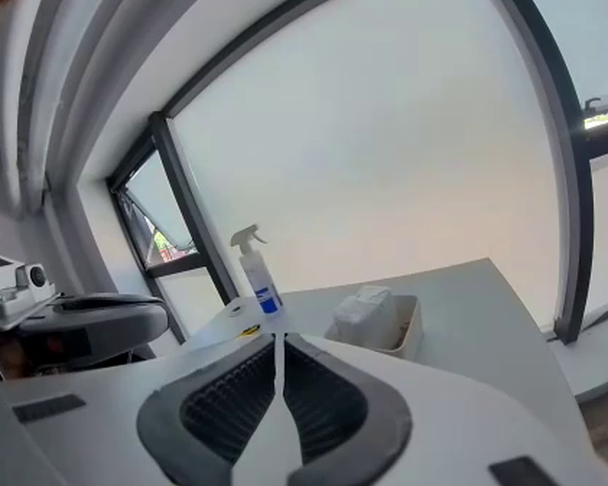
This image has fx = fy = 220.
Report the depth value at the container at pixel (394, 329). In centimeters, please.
32.1 centimetres
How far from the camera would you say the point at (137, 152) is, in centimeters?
112.1 centimetres
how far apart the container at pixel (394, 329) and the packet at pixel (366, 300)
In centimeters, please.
7.1 centimetres
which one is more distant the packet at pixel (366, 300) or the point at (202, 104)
the point at (202, 104)
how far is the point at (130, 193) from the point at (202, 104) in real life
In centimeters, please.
107.4 centimetres
